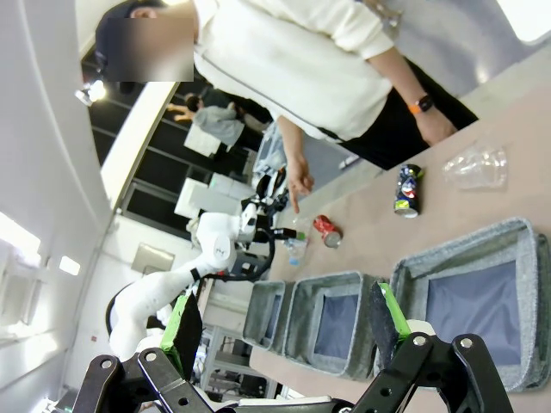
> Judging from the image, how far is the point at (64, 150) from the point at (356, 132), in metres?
2.864 metres
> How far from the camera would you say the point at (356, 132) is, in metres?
0.830 metres
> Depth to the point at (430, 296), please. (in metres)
0.504 metres
